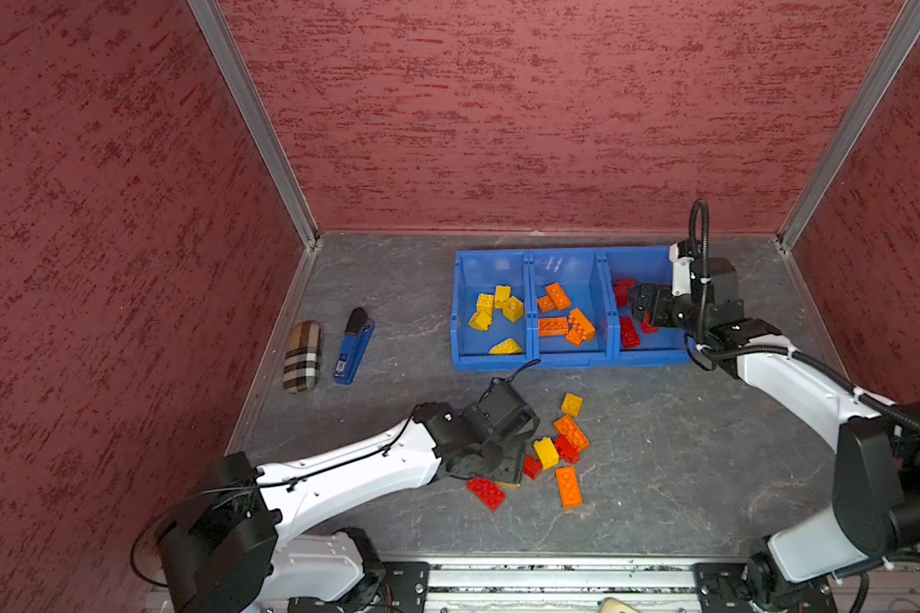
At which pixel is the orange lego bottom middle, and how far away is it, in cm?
(568, 482), 85.7 cm
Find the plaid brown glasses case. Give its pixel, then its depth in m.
(304, 343), 1.001 m
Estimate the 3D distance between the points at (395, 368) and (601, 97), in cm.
67.5
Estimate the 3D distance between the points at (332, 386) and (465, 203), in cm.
50.7
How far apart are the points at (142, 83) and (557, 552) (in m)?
0.95
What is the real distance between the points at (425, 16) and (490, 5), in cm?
11.5
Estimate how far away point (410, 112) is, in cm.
101.2
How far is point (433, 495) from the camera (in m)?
0.85
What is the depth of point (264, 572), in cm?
44.3
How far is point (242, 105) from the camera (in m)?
0.98
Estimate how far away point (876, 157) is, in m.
0.97
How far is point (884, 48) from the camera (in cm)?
89.7
